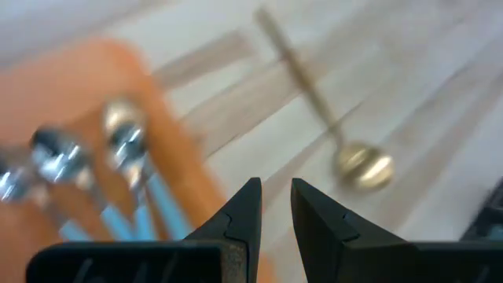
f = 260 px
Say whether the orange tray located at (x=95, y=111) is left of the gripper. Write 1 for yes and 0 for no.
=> 1
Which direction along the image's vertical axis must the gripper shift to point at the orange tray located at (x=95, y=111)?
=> Up, in the camera frame.
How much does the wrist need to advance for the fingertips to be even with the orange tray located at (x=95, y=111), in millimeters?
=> Something like 91 mm.
